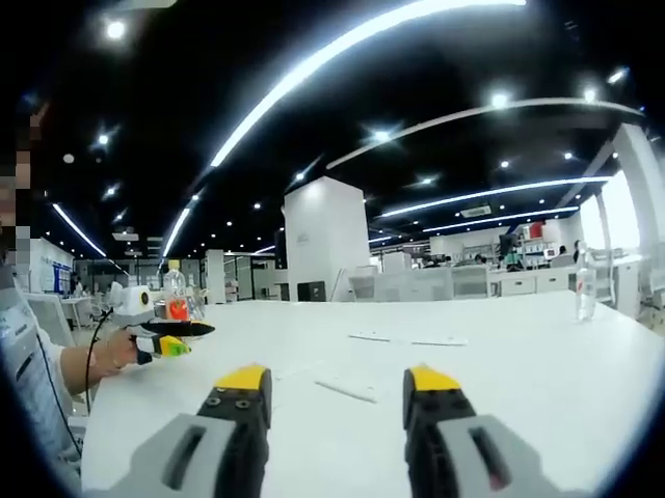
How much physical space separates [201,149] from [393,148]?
9.227 ft

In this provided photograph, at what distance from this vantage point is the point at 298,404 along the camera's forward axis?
0.766 ft

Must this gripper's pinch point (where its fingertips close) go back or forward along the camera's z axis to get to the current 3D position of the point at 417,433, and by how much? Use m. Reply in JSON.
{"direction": "back", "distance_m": 0.068}

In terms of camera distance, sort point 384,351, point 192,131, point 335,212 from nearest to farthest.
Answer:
point 384,351 → point 192,131 → point 335,212

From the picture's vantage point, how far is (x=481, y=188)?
3.815 metres

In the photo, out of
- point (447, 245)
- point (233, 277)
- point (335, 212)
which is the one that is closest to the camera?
point (335, 212)

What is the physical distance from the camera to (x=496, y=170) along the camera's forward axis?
307.5 cm

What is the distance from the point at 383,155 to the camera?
3.095 metres

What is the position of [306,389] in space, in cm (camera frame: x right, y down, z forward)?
(-4.1, 17.5, 27.4)

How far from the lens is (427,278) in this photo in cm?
117.1

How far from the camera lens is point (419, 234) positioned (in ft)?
16.299

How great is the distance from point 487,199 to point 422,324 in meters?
5.499

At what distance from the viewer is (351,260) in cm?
339.9

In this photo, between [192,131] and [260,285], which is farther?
[260,285]

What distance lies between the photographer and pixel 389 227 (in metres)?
5.037

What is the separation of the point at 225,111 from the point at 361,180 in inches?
105.45

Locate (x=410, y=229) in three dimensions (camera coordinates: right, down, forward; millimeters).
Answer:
(1800, -857, 4925)

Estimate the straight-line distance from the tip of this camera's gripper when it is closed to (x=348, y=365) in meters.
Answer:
0.259

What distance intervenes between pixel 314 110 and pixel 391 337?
8.314 ft

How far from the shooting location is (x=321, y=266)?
3.141 m

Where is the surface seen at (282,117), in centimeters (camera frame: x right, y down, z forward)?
(-62.3, -176.1, 211.2)

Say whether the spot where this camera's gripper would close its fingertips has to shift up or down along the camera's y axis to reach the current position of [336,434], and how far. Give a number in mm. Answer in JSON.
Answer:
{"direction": "down", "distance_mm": 111}

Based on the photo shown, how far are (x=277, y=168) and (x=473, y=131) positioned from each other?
304.0cm

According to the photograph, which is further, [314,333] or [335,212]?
[335,212]

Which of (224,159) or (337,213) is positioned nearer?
(224,159)

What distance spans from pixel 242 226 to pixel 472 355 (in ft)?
18.101

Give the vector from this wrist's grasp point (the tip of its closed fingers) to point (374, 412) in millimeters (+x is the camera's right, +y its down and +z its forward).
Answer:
(33, 109, 76)
